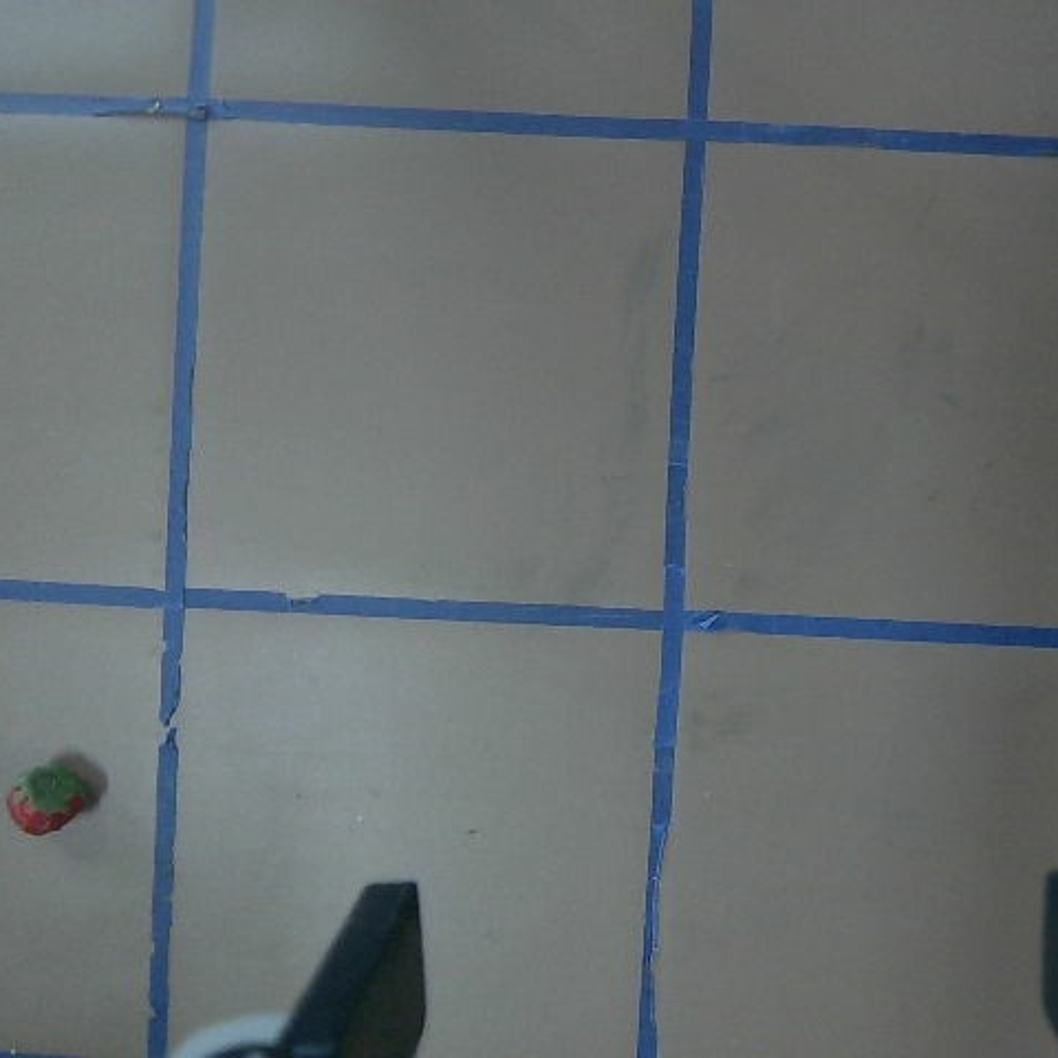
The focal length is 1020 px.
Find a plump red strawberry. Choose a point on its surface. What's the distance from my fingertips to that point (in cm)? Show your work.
Where the fingertips would meet: at (726, 900), depth ≈ 16.0 cm
Plump red strawberry: at (51, 794), depth ≈ 48.2 cm
Ahead = object depth − fingertip depth = 48.2 − 16.0 = 32.2 cm
Right of the fingertips ≈ -29.4 cm
Down from the fingertips ≈ 6.6 cm
Total distance = √(ahead² + right² + down²) = √(32.2² + (-29.4)² + 6.6²) = 44.1 cm
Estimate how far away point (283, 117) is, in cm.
49.5
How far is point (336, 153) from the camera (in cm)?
49.6
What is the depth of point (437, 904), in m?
0.506
